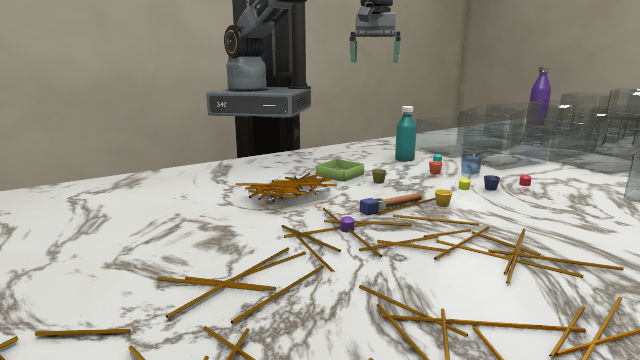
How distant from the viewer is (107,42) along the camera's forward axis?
6.641 ft

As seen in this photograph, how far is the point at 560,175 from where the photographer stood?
1046mm

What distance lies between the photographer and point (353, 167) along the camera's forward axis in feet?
3.515

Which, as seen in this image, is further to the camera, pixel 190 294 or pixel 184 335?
pixel 190 294

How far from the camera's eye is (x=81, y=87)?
6.587 feet

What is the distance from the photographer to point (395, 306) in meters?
0.500

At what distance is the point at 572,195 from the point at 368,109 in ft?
7.238

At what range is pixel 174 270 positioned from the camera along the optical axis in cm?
58.5

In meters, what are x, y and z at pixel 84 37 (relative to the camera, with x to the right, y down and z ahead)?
(-1.104, -0.668, 1.968)

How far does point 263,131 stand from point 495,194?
106.5 centimetres

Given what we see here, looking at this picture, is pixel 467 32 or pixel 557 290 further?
pixel 467 32

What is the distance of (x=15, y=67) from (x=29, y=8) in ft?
0.865

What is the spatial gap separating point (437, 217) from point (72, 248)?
61.5 cm

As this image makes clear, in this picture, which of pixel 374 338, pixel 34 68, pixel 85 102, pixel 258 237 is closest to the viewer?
pixel 374 338

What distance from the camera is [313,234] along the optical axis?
70.2 centimetres

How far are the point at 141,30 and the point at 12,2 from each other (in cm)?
51.9

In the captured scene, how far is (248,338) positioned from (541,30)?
3158 mm

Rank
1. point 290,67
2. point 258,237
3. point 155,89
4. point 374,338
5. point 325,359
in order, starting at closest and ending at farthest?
point 325,359 < point 374,338 < point 258,237 < point 290,67 < point 155,89

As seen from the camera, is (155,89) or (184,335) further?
(155,89)

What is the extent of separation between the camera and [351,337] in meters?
0.445

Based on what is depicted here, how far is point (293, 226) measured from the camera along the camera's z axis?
736mm

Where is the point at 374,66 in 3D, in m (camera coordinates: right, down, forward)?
(0.385, -0.802, 2.965)

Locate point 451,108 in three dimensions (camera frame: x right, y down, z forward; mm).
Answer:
(1104, -600, 3525)
